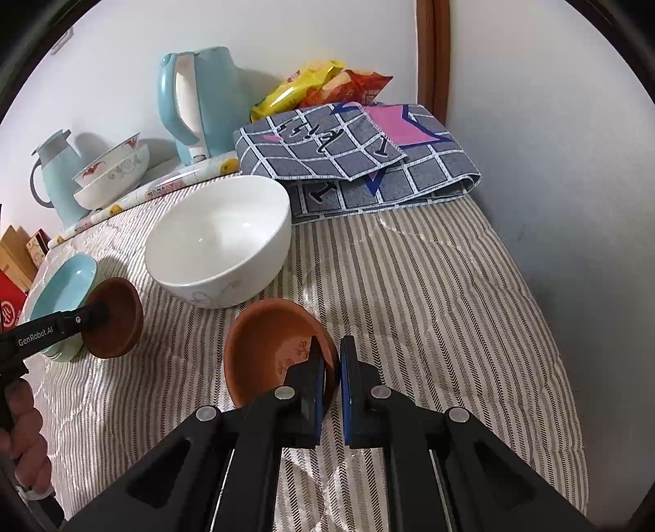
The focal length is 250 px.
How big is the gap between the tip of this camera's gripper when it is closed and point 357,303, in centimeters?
6.4

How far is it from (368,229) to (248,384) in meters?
0.175

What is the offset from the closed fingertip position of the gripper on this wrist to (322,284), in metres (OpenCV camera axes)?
(-0.009, -0.032, 0.071)

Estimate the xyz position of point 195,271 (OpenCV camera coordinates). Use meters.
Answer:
(-0.120, -0.006, 0.198)

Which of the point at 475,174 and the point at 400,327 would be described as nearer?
the point at 400,327

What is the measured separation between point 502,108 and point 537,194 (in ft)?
0.482

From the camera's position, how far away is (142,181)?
0.397 meters

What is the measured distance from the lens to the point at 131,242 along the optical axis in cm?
26.9

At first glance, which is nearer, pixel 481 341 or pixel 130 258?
pixel 481 341

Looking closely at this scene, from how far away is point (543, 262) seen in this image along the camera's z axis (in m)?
0.268

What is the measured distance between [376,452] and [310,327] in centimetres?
8.8

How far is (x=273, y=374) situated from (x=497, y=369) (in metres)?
0.152

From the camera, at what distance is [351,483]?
112 millimetres

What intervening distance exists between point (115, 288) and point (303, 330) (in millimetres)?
183

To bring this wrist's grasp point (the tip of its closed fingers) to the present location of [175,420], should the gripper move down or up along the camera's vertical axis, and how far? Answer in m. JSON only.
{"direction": "down", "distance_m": 0.066}

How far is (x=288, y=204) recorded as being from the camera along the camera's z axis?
17.1 cm

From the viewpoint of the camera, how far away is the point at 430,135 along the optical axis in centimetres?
26.0

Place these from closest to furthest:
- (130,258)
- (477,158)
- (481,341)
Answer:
(481,341), (130,258), (477,158)

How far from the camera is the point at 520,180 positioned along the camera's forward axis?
281 mm

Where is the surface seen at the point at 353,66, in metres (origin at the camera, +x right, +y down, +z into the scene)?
(0.042, -0.434, 0.377)

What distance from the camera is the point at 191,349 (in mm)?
172

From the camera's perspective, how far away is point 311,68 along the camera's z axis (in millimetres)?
305

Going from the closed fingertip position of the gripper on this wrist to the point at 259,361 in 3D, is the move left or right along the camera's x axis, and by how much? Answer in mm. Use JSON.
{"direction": "left", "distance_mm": 41}

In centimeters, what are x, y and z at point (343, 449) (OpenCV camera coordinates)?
(0.6, 10.2, 12.6)

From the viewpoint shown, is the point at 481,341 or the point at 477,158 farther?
the point at 477,158

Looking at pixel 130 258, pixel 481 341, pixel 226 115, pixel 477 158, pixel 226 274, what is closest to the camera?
pixel 226 274

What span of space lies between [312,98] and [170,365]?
0.389 meters
